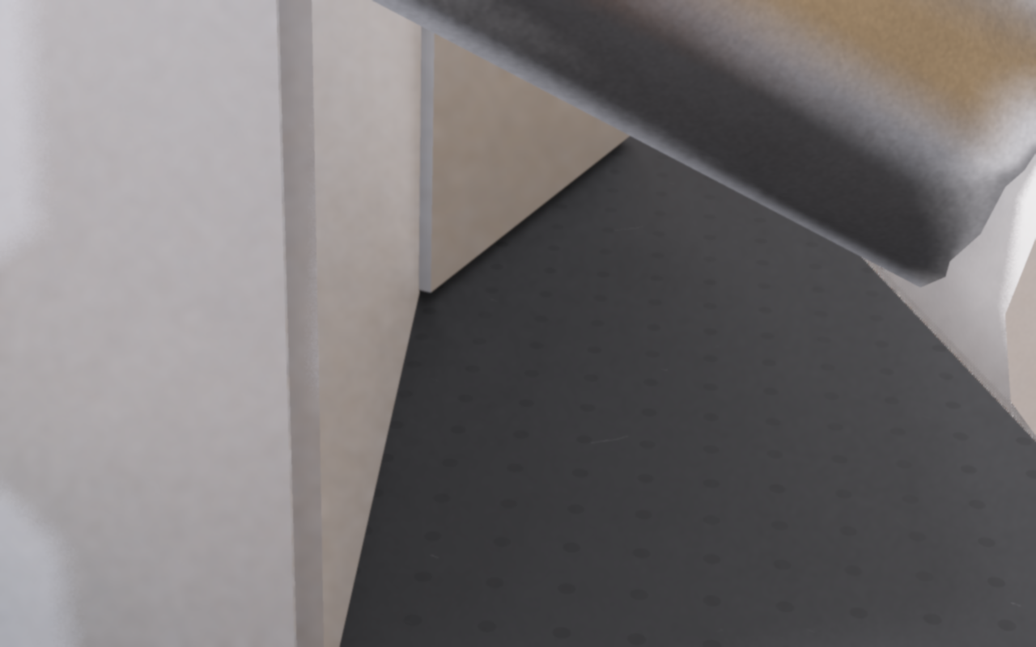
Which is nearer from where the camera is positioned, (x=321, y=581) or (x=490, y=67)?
(x=321, y=581)

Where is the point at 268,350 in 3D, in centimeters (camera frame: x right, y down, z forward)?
(-6.4, 0.7, 46.4)

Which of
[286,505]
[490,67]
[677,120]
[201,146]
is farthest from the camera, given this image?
[490,67]

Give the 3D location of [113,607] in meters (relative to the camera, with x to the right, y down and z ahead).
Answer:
(-0.114, 0.080, 0.505)

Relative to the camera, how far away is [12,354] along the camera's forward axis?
469 mm

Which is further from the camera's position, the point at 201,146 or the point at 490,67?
the point at 490,67

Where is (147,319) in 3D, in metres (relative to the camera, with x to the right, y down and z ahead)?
(-0.095, -0.001, 0.462)

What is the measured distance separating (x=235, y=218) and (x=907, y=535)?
0.280 m

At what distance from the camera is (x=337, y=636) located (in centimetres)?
54.2

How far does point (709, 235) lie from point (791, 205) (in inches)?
20.40

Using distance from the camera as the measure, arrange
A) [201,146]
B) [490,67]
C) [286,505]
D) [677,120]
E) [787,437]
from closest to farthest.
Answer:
[677,120] < [201,146] < [286,505] < [787,437] < [490,67]

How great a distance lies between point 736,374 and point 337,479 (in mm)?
234

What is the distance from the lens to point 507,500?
624 millimetres

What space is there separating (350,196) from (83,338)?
0.297 ft

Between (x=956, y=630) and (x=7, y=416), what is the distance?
0.297 meters

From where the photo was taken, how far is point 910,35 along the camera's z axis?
11.19 inches

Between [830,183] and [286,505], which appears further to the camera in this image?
[286,505]

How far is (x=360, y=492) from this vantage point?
58.3cm

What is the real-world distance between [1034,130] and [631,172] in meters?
0.593

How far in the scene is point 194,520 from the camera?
1.608 feet

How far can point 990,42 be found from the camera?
291 millimetres

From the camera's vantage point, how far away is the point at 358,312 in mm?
552

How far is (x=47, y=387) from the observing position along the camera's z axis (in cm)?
47.3
